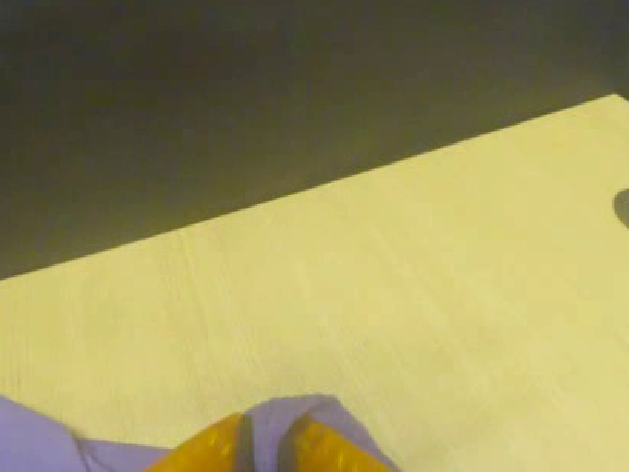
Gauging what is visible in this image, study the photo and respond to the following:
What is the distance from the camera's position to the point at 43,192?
0.814ft

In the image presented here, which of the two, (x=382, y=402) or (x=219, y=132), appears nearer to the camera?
(x=382, y=402)

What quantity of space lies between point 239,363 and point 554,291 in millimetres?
170

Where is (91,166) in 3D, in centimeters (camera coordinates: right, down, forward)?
(-12.1, -4.2, 24.8)

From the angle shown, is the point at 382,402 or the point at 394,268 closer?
the point at 382,402

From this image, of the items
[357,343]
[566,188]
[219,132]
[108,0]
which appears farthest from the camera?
[566,188]

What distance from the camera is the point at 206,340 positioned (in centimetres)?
24.3

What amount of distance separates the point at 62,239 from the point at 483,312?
0.25 meters

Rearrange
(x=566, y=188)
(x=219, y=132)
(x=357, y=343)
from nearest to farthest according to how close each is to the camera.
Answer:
(x=357, y=343), (x=219, y=132), (x=566, y=188)

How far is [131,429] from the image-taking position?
205 millimetres

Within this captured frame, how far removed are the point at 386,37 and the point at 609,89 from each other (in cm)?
27.8

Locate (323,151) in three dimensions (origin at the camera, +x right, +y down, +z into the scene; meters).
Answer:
(0.006, -0.060, 0.304)

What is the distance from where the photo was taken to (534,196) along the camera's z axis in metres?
0.30

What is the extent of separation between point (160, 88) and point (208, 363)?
158mm

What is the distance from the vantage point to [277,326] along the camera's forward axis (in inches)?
9.74

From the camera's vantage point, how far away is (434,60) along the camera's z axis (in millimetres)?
286

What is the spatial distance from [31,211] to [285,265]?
0.15 meters

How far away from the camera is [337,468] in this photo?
115 mm

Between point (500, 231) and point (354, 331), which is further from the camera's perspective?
point (500, 231)

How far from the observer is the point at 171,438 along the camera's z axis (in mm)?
202

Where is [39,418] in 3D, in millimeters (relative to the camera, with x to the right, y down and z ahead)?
(-129, 104, 198)

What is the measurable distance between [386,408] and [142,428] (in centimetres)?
11.2

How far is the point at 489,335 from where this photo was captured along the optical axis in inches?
9.03
